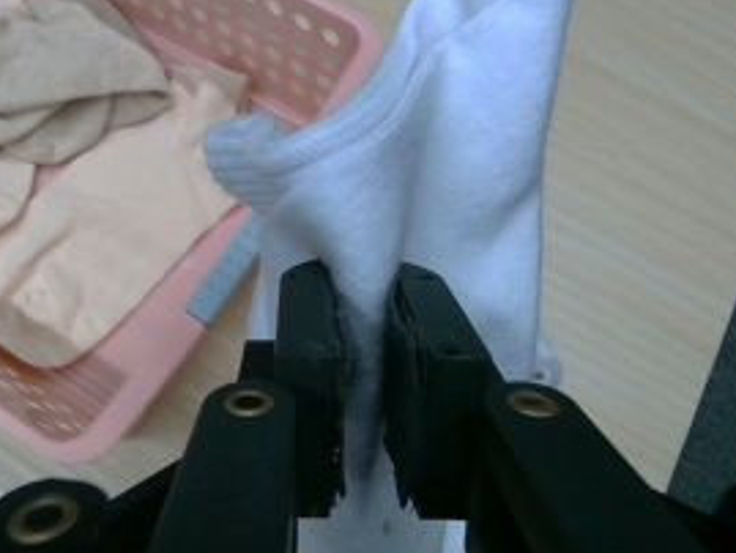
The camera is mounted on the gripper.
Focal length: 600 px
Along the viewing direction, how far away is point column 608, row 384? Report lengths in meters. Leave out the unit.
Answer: 0.306
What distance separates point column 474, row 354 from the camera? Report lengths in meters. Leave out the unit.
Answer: 0.075
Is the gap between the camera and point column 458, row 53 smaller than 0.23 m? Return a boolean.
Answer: true
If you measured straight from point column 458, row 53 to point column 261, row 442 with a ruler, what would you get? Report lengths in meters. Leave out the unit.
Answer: 0.065
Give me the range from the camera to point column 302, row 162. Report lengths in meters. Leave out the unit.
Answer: 0.084
